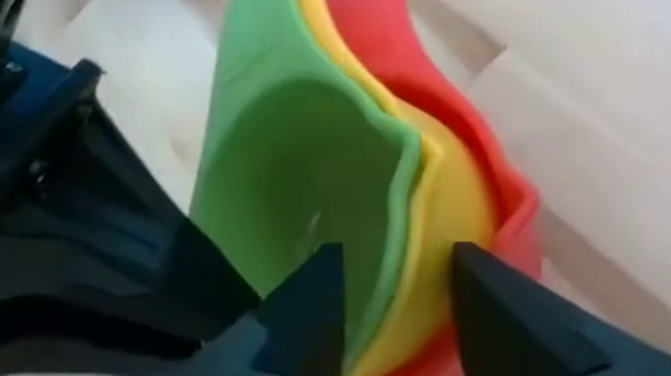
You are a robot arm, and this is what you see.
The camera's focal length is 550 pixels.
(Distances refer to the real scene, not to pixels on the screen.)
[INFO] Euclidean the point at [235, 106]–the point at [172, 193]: 0.135 m
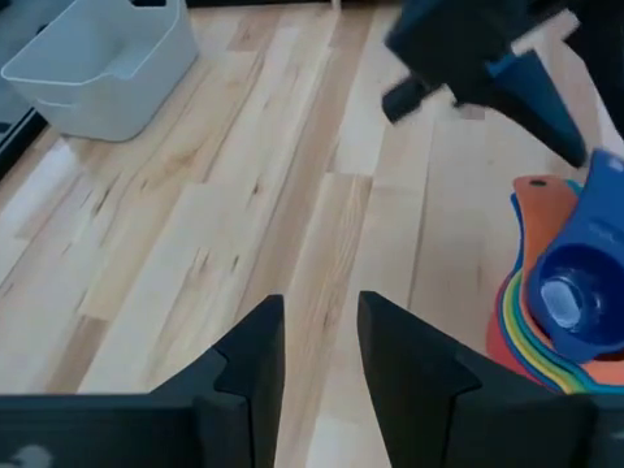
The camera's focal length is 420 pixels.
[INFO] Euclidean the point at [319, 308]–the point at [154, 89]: 0.315 m
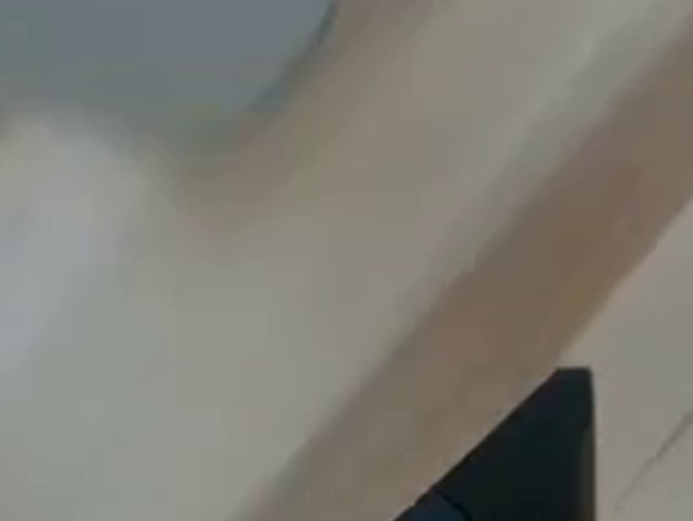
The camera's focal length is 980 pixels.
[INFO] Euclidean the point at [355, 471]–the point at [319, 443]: 0.012 m
